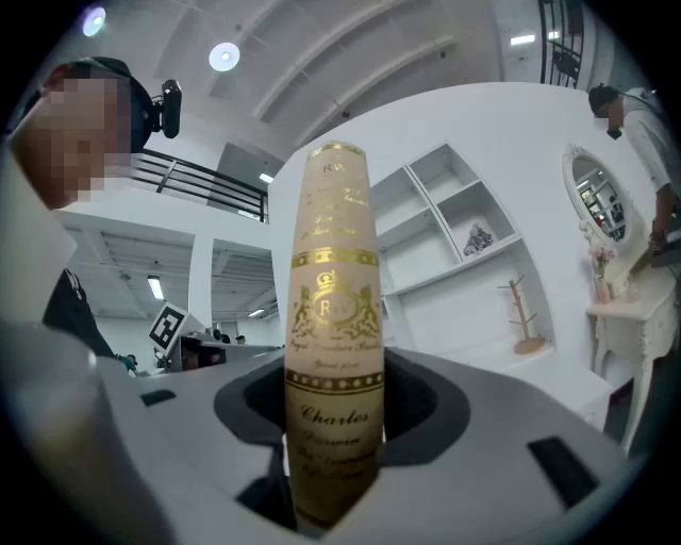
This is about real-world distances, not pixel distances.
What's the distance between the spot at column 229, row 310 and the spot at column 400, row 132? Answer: 623.7 centimetres
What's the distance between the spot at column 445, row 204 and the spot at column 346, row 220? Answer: 85.9 centimetres
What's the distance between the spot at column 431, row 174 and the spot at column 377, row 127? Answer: 92.0 centimetres
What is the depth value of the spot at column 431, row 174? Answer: 86.0 centimetres
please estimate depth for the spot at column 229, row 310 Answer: 476.8 centimetres
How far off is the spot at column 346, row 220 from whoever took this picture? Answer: 9.2 centimetres
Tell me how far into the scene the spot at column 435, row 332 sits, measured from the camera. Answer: 81.8 centimetres
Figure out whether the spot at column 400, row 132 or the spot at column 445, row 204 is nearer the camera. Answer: the spot at column 445, row 204
